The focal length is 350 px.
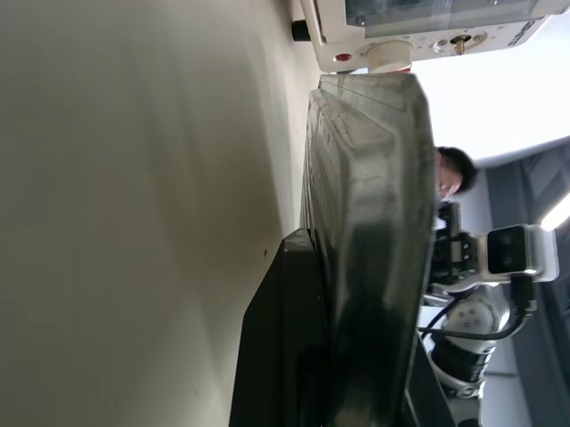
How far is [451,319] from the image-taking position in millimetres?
392

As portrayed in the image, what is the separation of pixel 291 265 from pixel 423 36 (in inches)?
10.13

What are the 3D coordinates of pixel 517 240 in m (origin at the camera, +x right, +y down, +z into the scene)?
(0.214, 0.024, 0.319)

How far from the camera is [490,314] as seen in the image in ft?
1.211

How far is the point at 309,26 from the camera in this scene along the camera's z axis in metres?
0.234

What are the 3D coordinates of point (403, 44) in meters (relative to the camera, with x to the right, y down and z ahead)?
(0.090, -0.130, 0.266)

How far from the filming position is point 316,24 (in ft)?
0.747

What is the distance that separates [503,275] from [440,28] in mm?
226

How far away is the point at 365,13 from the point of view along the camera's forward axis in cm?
22.9

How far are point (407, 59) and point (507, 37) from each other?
0.072 metres

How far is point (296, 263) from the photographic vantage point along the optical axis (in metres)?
0.070

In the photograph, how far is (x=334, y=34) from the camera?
24.3 centimetres

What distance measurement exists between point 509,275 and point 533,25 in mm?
209

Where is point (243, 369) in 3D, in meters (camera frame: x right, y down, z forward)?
(-0.007, 0.027, 0.060)

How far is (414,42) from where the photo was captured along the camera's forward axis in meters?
0.265

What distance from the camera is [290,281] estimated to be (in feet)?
0.220
